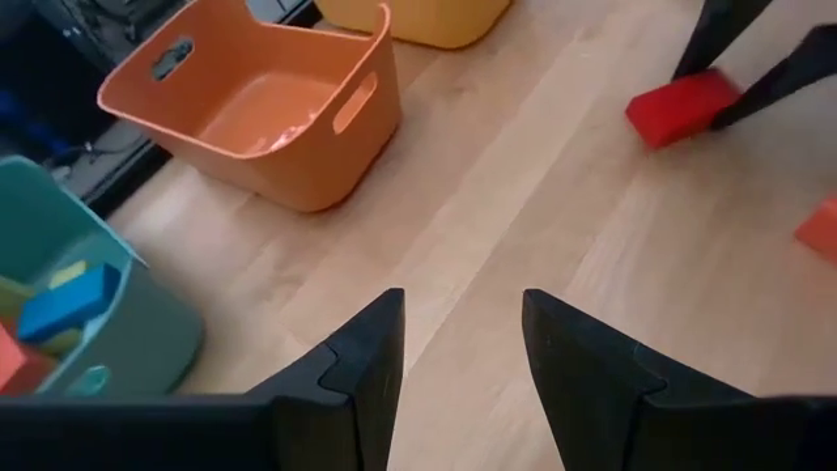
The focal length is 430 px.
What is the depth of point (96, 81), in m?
1.934
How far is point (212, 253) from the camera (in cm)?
30.8
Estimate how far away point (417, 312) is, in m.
0.246
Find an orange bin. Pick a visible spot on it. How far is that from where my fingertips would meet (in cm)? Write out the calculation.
Where the fingertips would meet: at (461, 313), depth: about 11.0 cm
Orange bin: at (263, 110), depth: about 37.6 cm
Ahead = object depth - fingertip depth = 37.6 - 11.0 = 26.6 cm
Right of the fingertips: about -15.1 cm
Down from the fingertips: about -13.4 cm
Straight-line distance = sqrt(ahead^2 + right^2 + down^2) = sqrt(26.6^2 + (-15.1)^2 + (-13.4)^2) = 33.4 cm
